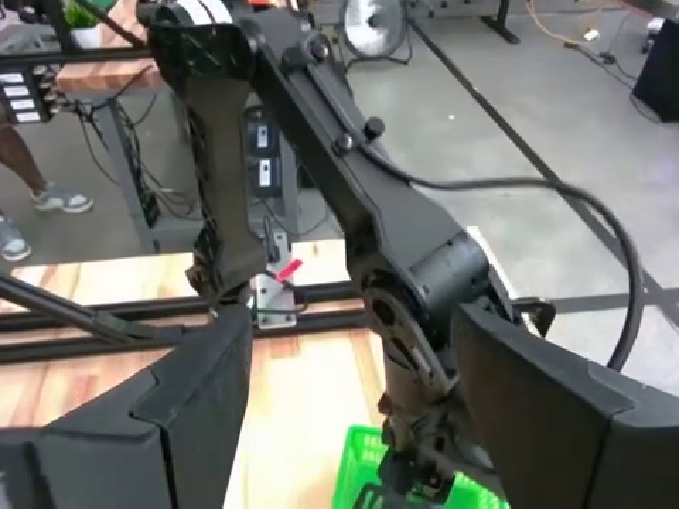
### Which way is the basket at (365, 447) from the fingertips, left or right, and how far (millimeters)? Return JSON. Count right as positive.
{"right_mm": 38}

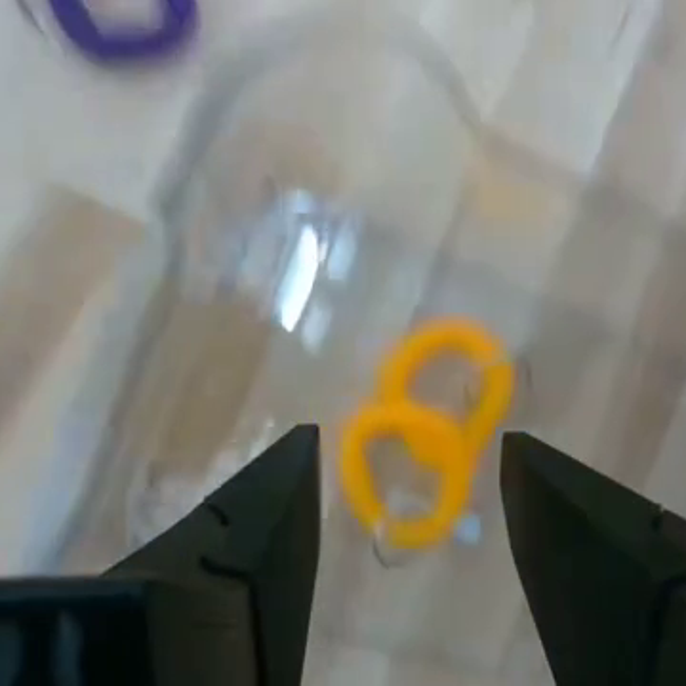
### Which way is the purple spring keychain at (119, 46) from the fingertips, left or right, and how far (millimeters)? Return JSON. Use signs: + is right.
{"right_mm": -92}

